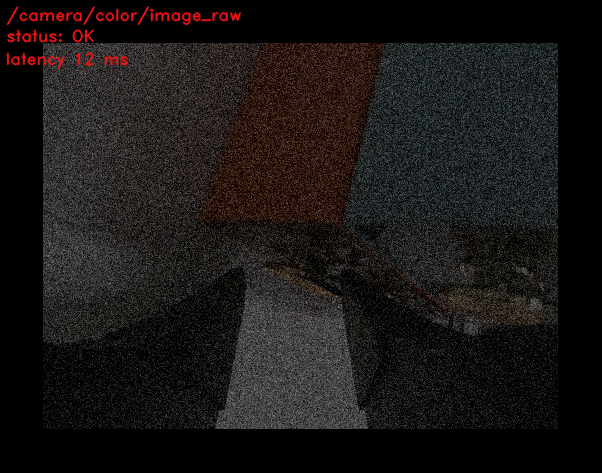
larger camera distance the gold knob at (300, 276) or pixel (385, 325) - the gold knob at (300, 276)
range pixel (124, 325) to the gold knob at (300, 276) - 7.1 cm
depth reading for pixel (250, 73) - 16.3 cm
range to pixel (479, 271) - 9.0 cm
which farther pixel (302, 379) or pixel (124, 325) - pixel (302, 379)
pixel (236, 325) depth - 13.1 cm
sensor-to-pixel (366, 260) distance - 12.4 cm
